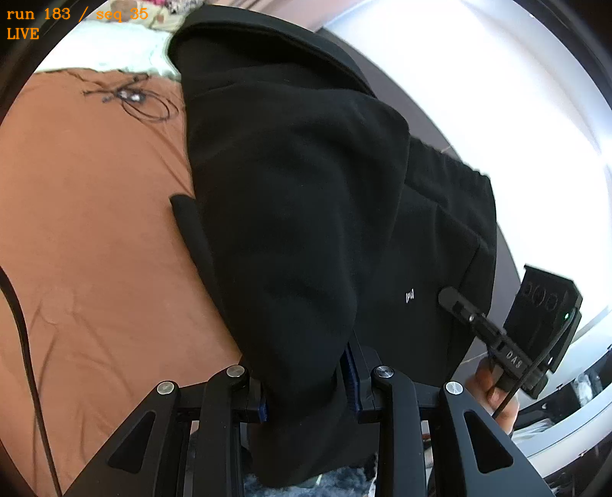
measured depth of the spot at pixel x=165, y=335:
312 millimetres.
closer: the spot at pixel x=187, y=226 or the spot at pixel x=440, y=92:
The spot at pixel x=187, y=226.
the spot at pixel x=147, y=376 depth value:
257 millimetres.
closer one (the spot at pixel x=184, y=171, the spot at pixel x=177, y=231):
The spot at pixel x=177, y=231.
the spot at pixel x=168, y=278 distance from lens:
361 millimetres.
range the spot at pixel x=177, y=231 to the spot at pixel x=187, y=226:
36 millimetres.
